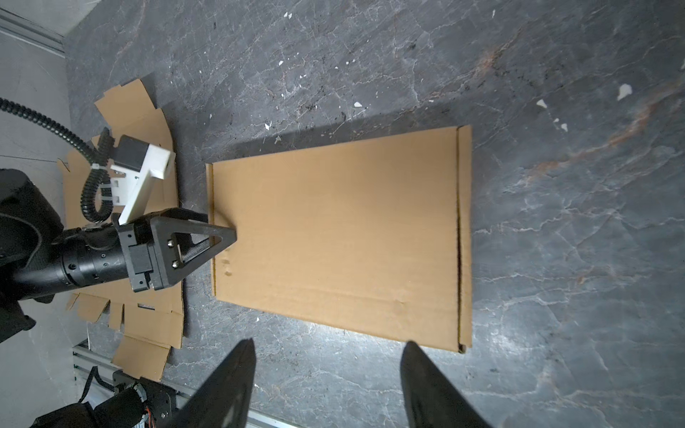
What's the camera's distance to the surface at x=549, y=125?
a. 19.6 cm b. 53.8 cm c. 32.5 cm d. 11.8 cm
a
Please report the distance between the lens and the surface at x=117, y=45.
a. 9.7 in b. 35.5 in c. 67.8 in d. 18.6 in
d
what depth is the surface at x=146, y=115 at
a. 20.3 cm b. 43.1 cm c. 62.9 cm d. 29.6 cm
b
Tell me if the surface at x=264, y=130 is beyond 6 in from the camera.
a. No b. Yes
b
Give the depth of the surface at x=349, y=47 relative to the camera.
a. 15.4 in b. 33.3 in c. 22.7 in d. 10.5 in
d
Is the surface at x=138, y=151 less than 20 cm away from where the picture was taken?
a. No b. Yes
a
